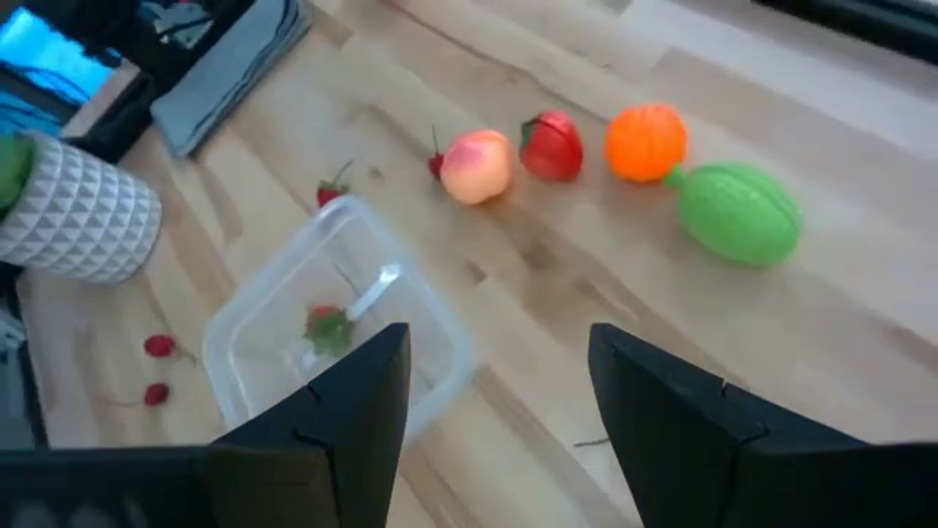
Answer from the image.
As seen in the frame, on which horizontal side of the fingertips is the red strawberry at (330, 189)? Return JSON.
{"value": "left"}
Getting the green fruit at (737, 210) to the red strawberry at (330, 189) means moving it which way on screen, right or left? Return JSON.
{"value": "left"}
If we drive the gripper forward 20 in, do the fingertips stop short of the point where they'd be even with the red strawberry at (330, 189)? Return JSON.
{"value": false}
